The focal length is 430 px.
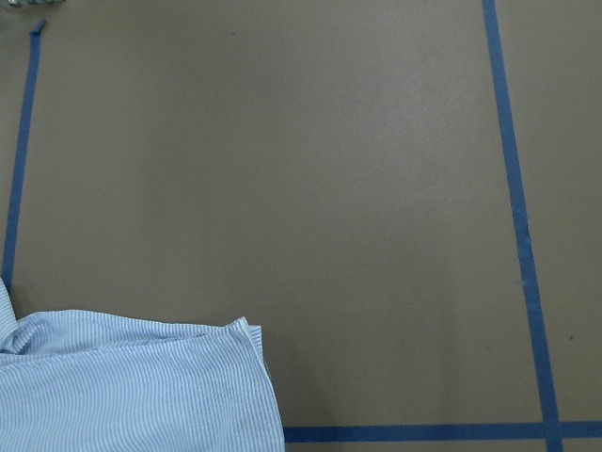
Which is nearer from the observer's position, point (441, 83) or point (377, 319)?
point (377, 319)

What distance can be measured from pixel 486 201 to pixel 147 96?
28.8 centimetres

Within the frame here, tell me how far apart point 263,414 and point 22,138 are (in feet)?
1.010

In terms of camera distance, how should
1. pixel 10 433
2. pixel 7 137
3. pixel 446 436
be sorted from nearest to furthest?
pixel 446 436
pixel 10 433
pixel 7 137

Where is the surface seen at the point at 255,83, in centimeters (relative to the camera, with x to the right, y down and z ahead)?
(-3.9, -11.8, 36.3)

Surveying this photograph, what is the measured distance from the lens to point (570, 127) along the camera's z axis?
324 millimetres

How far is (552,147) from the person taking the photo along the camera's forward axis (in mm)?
322

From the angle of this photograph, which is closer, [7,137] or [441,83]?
[441,83]

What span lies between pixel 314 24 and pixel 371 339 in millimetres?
262

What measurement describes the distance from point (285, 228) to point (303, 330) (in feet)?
0.253

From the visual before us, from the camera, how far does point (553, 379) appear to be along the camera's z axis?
28.5cm

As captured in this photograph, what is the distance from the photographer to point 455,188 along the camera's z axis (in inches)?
12.73

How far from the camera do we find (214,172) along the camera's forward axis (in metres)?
0.348

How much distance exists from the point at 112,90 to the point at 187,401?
0.265m

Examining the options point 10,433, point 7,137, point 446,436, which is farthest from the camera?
point 7,137

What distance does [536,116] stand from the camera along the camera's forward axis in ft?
1.081

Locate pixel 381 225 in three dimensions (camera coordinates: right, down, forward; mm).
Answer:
(59, 1, 323)

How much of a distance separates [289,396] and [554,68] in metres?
0.318

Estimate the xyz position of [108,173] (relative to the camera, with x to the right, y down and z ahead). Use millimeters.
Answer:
(-160, -42, 359)

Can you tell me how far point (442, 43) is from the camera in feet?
1.158

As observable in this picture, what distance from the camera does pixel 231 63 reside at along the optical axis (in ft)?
1.216

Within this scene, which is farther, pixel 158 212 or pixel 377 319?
pixel 158 212

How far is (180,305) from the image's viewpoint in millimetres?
326
